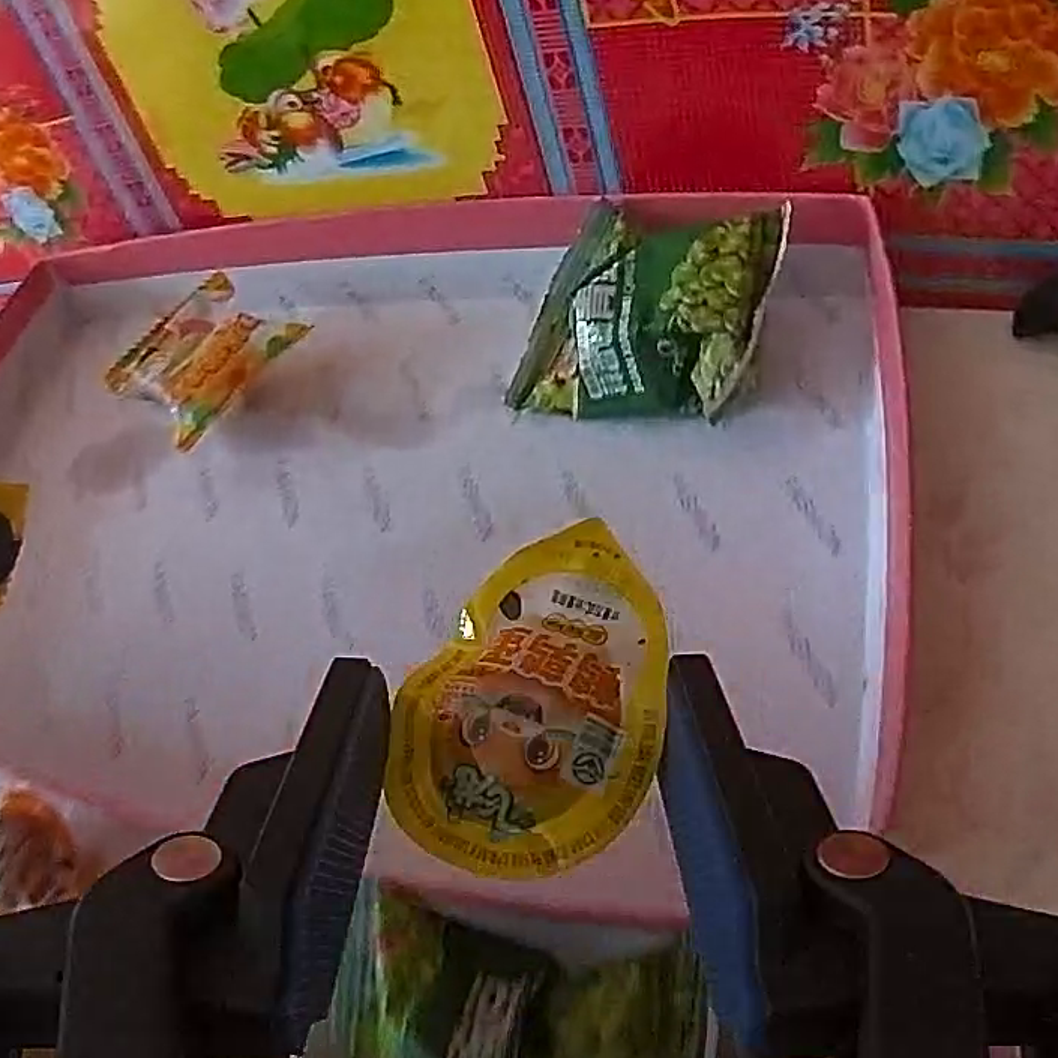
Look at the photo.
<question>For the round yellow packet near x=527, y=734, is its width over 26 mm?</question>
<answer>Yes</answer>
<question>Compute the depth of the round yellow packet near x=527, y=734 in camera coordinates. (in millimetres)</question>
<answer>About 111 mm</answer>
